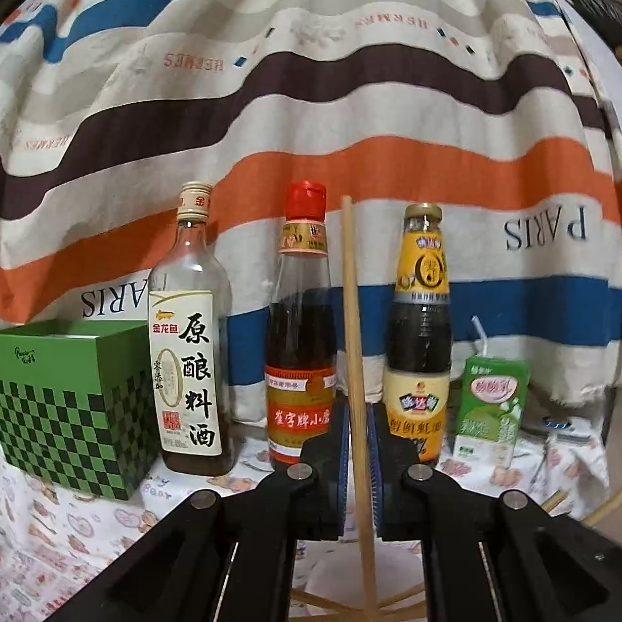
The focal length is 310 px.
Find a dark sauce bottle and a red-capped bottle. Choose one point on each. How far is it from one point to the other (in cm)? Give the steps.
Dark sauce bottle: pixel (419, 337), depth: about 25.3 cm
Red-capped bottle: pixel (300, 337), depth: about 24.7 cm
Gap in the image plane: about 9.7 cm
Depth gap = 25.3 - 24.7 = 0.6 cm
Distance = sqrt(gap in the image plane^2 + depth gap^2) = sqrt(9.7^2 + 0.6^2) = 9.7 cm
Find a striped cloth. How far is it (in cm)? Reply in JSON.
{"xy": [305, 120], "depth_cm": 26.0}
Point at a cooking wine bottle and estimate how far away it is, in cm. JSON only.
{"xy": [189, 347], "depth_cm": 22.0}
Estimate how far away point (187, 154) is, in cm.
26.3
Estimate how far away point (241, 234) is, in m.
0.248
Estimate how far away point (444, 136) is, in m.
0.261
